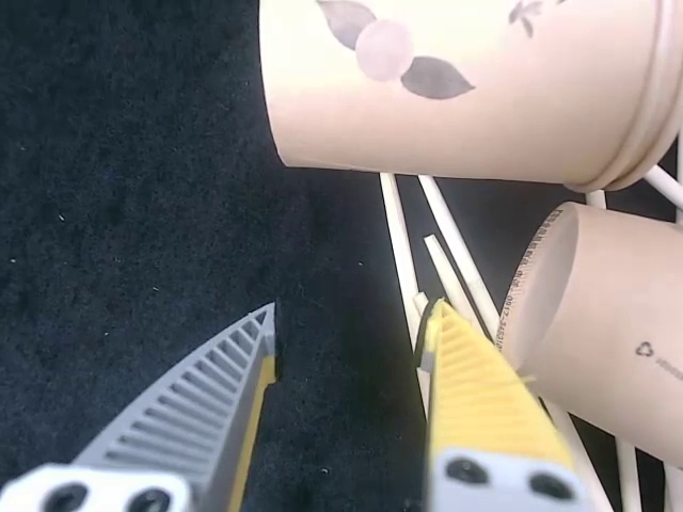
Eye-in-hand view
How far does the camera sit from the desk seen at (129, 160)? (Unit: cm) Round it.
about 17 centimeters
What distance is there between the wooden chopsticks seen at (400, 228) and the desk seen at (129, 160)? (Unit: cm) Round it.
about 10 centimeters
From the camera's point of view, is the wooden chopsticks seen at (400, 228) or the spot at (127, 475) farther away?
the wooden chopsticks seen at (400, 228)
Check whether the distance from the camera to the spot at (44, 409) exceeds 10 centimeters.
yep
Given 30 centimeters, is the spot at (430, 257) nearer the camera than that?
yep
The spot at (224, 32): more than 30 centimeters from the lens or not?
nope
